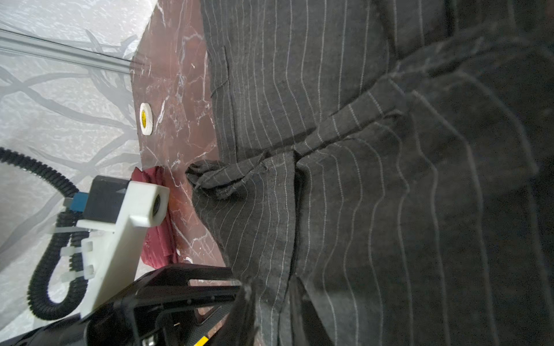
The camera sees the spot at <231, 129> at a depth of 20.9 cm.
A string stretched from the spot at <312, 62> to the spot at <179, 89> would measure 29.6 cm.
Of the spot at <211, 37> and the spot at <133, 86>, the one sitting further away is the spot at <133, 86>.
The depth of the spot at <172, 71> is 35.3 cm.
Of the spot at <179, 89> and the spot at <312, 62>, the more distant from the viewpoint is the spot at <179, 89>.
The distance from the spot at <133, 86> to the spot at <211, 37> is 46.8 cm.
